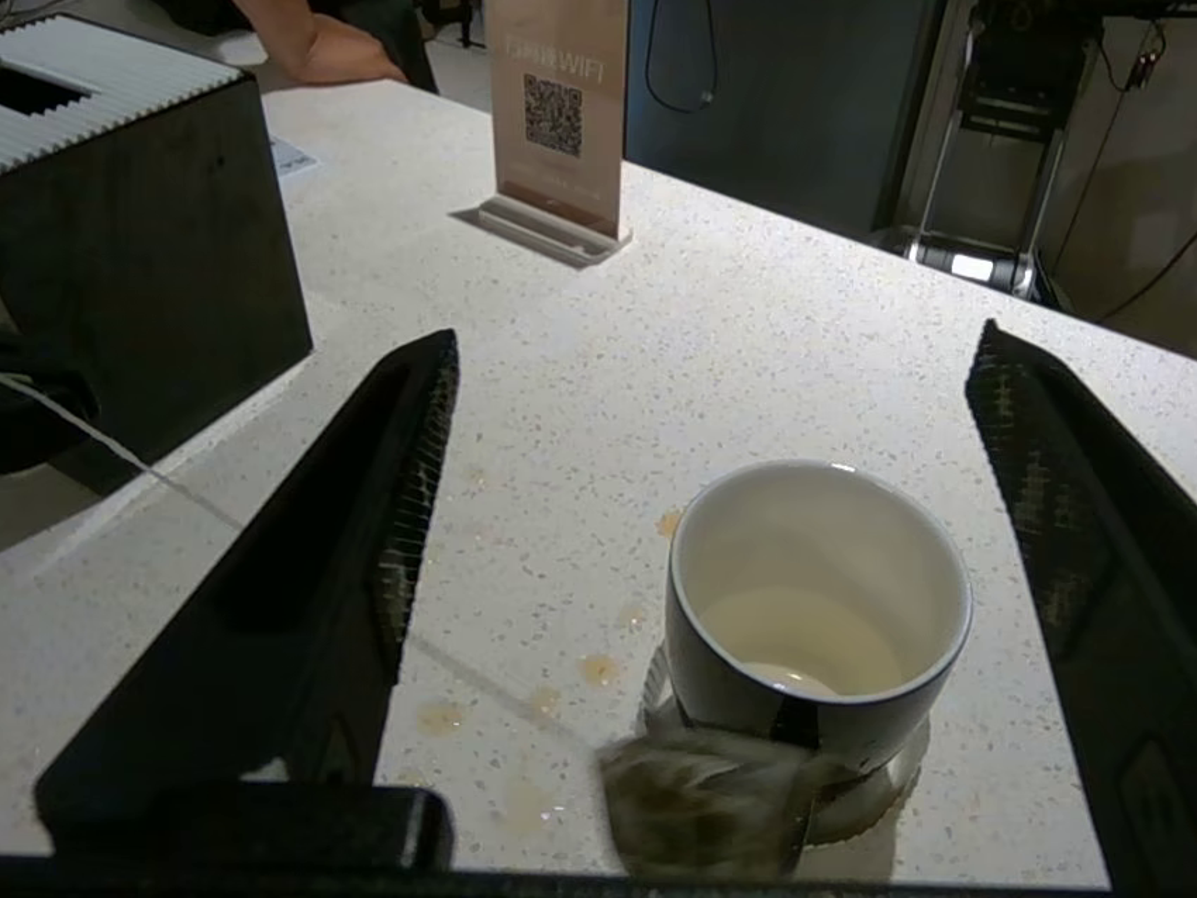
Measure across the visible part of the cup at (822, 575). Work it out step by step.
Real size ≈ 9.0 cm
Opposite edges: (771, 738), (856, 472)
Size in pixels = √((856 − 771)² + (738 − 472)²) = 279 px
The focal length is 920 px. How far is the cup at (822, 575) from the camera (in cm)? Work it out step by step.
Distance from the camera = focal length × real size ÷ size in pixels = 920 × 9.0 ÷ 279 = 29.7 cm
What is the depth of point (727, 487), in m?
0.299
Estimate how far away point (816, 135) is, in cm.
183.3
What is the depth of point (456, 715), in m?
0.340
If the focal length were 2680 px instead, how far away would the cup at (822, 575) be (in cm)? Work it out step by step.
Distance from the camera = focal length × real size ÷ size in pixels = 2680 × 9.0 ÷ 279 = 86.5 cm
